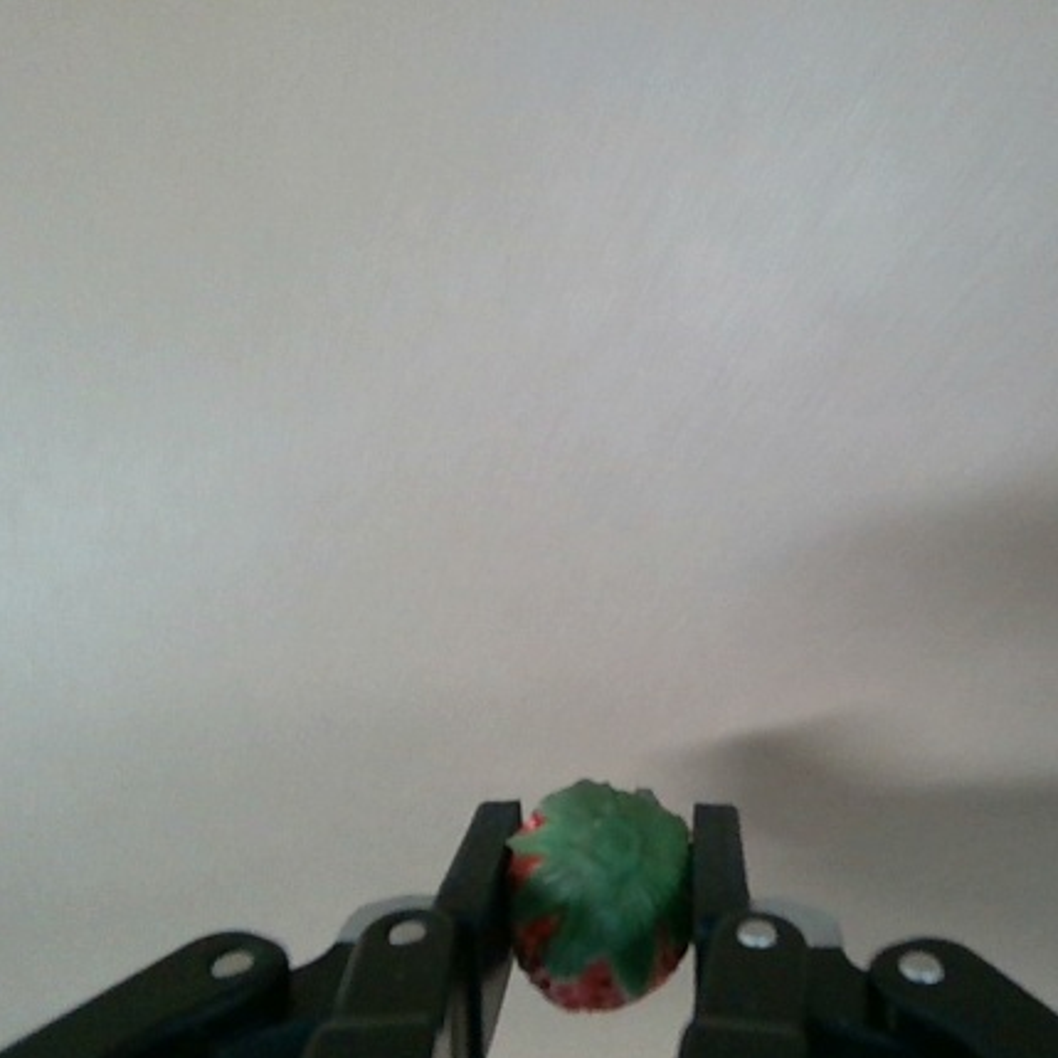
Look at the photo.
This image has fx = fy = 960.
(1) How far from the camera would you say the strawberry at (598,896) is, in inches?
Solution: 5.1
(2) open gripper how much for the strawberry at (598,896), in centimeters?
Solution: 2.6
